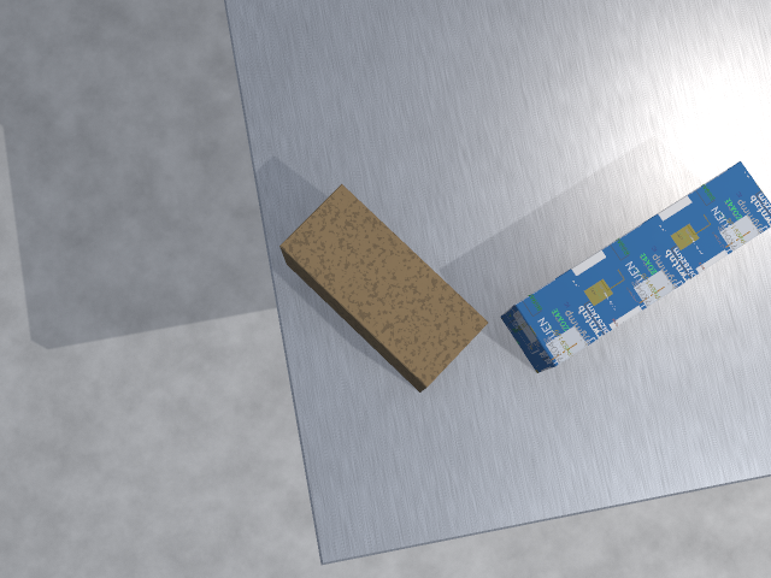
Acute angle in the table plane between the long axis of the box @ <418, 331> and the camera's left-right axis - 44 degrees
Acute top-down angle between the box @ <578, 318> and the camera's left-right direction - 32 degrees
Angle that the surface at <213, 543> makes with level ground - 0 degrees
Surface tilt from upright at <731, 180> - 90 degrees
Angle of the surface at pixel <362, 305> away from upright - 90 degrees
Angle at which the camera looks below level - 81 degrees
